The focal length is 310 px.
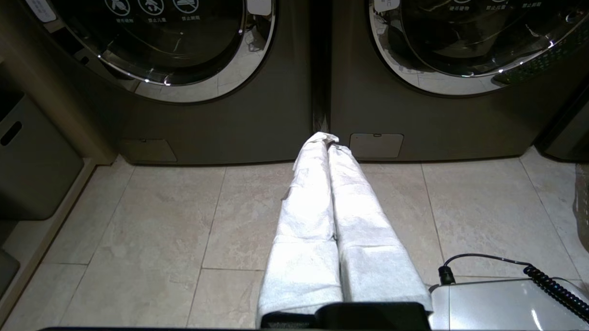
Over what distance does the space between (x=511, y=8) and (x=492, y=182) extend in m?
0.542

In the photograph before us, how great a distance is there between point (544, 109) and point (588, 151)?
273mm

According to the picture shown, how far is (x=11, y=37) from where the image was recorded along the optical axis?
0.772m

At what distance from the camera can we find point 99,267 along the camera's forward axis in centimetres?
94.7

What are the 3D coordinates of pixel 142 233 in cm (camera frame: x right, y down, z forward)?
(-49.4, 22.0, 101.1)

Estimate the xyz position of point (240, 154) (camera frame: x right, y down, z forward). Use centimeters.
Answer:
(-19.1, -4.0, 109.9)

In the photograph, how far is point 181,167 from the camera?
117.2 cm

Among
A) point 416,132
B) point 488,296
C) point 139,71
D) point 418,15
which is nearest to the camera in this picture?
point 488,296

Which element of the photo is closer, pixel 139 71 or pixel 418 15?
pixel 418 15

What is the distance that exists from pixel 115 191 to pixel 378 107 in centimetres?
95.4

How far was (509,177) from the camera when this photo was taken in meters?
1.014

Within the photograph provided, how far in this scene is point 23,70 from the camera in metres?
0.837

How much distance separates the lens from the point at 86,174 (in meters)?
1.151

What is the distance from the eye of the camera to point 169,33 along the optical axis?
29.34 inches

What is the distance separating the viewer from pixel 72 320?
0.851 meters

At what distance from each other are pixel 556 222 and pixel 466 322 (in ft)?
1.959

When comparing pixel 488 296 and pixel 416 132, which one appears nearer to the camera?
pixel 488 296

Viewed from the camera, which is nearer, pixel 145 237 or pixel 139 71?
pixel 139 71

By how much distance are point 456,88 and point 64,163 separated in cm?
125.0

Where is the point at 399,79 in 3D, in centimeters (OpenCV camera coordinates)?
(27.3, -22.7, 82.3)

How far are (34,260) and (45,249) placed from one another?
0.154ft

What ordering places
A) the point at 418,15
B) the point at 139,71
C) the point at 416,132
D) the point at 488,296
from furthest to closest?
the point at 416,132 > the point at 139,71 > the point at 418,15 > the point at 488,296

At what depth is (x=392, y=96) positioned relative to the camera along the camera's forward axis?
867mm
